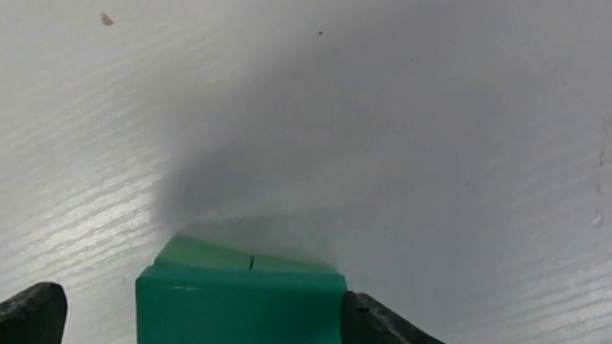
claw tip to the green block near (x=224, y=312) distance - 0.5 inches
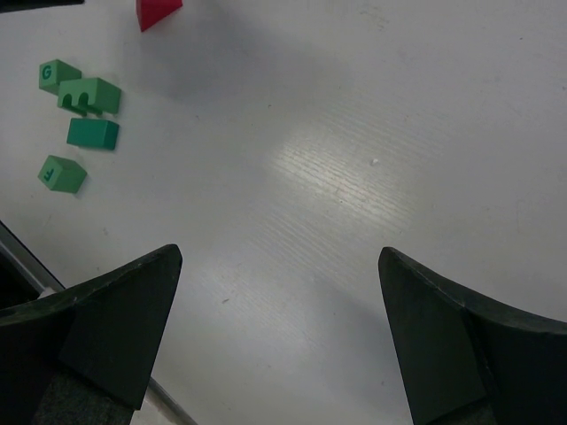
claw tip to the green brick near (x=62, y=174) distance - 13.0 inches
